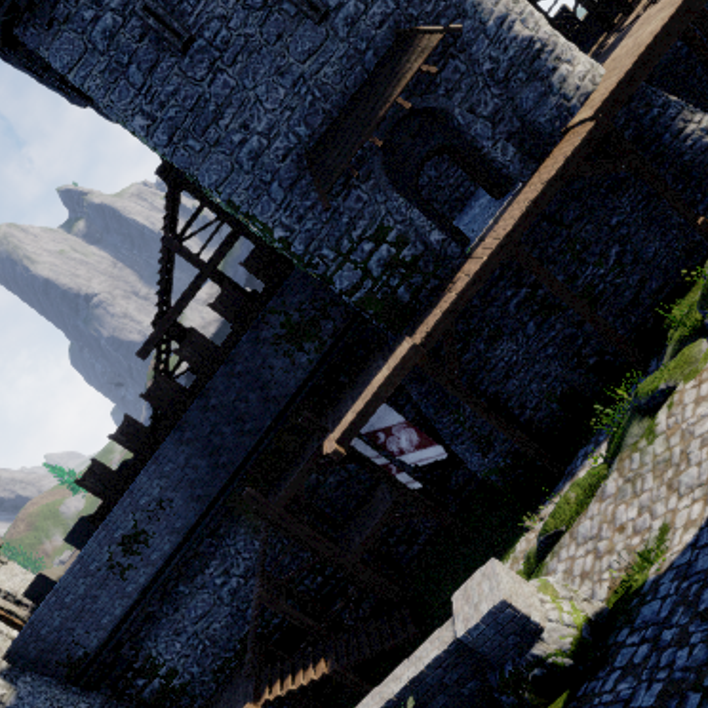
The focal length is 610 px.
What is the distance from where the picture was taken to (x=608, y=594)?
407 inches

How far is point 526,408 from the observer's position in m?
19.5

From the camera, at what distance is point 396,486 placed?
19450 millimetres

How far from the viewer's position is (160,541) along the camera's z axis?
21967mm

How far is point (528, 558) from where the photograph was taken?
555 inches

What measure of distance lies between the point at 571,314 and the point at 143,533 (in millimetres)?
16650

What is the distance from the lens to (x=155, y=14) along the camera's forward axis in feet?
60.4

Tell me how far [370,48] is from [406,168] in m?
3.48

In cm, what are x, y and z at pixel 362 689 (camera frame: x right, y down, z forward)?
(29, 1068, 1833)

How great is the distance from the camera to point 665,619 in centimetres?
755

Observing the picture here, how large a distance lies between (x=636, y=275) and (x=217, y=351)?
14.5m

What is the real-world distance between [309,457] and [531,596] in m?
11.0

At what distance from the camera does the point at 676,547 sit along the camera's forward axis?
353 inches

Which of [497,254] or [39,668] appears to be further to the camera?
[39,668]

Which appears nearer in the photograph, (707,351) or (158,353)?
(707,351)

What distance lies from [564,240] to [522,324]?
291 centimetres

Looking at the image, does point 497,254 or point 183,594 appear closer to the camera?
point 497,254

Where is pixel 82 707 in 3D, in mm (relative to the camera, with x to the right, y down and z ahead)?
(-9556, 12557, 21018)

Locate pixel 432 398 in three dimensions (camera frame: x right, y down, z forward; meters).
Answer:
(2.59, 1.52, 19.48)

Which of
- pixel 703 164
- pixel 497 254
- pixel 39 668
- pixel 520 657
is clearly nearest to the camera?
pixel 520 657

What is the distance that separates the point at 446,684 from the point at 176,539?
15.3 m

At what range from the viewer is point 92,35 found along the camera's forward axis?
18.6 metres

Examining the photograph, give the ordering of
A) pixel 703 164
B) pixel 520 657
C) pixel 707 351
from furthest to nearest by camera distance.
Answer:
1. pixel 703 164
2. pixel 707 351
3. pixel 520 657
